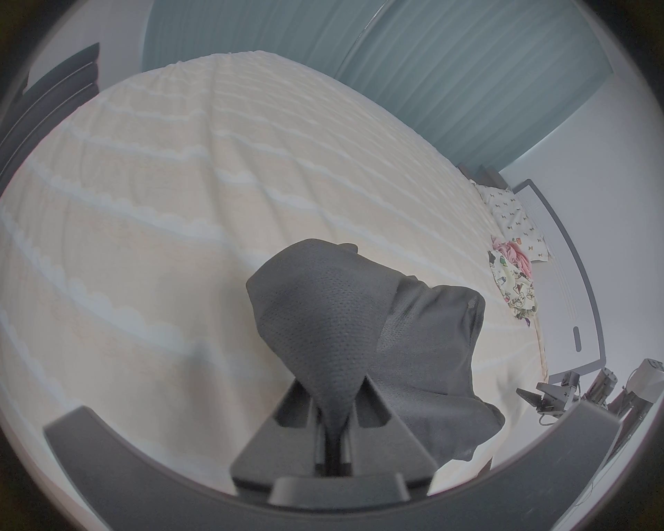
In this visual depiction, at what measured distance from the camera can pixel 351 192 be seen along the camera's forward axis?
0.226 metres

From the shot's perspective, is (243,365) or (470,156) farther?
(470,156)

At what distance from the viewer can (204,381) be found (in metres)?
0.082

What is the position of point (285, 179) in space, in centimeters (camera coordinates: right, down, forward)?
(-4.9, -9.3, 17.9)

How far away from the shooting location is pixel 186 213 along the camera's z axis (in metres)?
0.114

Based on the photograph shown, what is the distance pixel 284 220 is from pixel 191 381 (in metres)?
0.142

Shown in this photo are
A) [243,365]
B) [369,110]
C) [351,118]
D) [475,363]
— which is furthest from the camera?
[369,110]

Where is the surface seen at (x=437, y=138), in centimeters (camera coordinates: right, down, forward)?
(86.9, -104.2, 114.0)

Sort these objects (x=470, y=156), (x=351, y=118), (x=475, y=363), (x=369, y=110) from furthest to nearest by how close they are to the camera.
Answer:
(x=470, y=156), (x=369, y=110), (x=351, y=118), (x=475, y=363)

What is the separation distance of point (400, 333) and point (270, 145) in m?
0.263

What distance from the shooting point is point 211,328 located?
0.097m

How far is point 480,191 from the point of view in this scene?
1.054 metres

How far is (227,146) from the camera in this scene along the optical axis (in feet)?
0.525

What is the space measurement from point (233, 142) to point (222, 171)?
58 millimetres

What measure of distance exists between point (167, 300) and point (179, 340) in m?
0.027

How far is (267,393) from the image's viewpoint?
0.096m

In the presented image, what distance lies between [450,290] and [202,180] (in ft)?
1.052

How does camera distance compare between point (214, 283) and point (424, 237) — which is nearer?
point (214, 283)

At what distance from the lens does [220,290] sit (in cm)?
10.9

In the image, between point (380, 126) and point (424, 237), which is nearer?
point (424, 237)

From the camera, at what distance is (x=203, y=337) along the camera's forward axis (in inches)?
3.63

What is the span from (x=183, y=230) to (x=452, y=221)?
0.516 meters

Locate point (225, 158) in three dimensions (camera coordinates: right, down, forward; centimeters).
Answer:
(-10.9, -11.1, 15.2)
